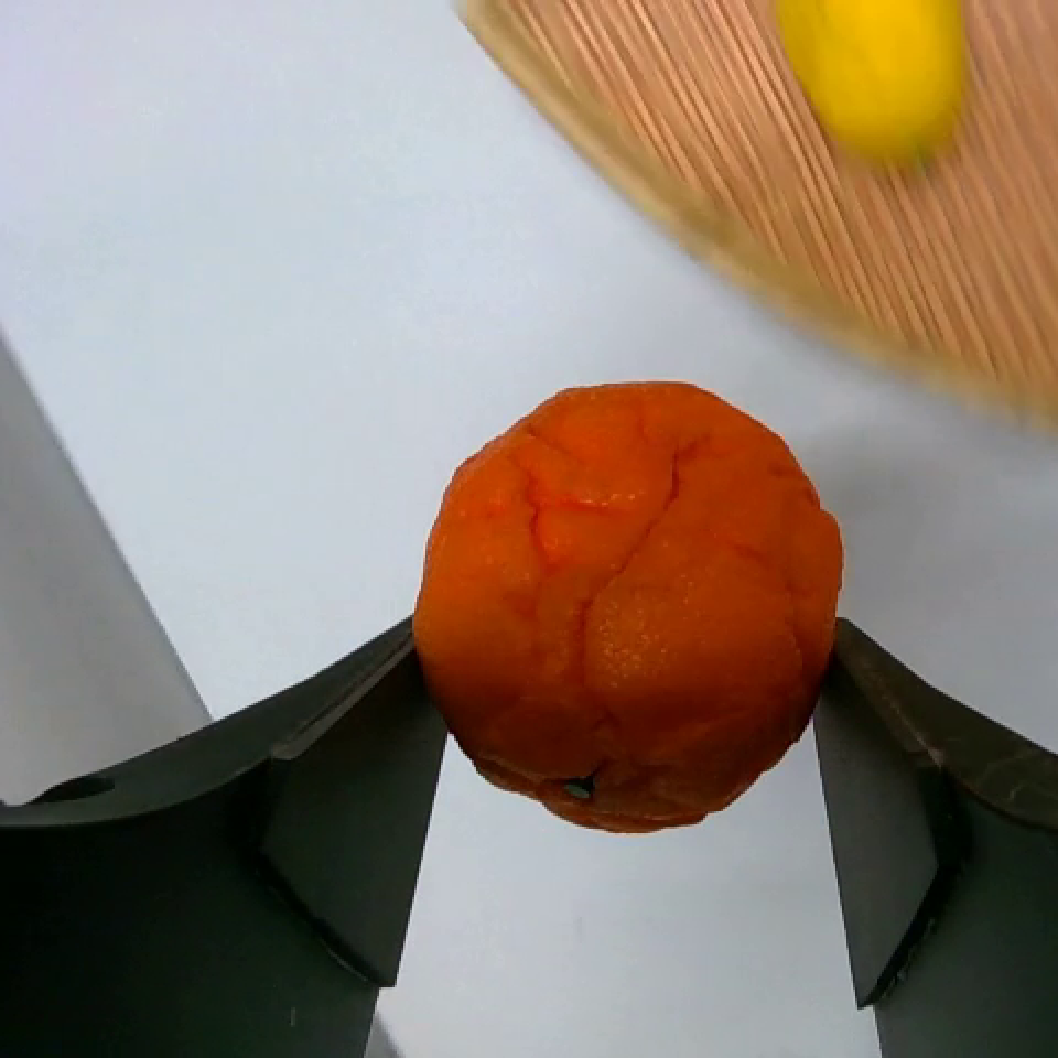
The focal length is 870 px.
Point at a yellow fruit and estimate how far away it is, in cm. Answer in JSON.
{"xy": [878, 65], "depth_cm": 21.5}
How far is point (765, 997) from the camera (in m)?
0.386
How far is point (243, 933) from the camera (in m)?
0.078
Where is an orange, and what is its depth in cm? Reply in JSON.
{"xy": [627, 607], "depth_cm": 10.5}
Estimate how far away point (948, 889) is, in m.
0.074
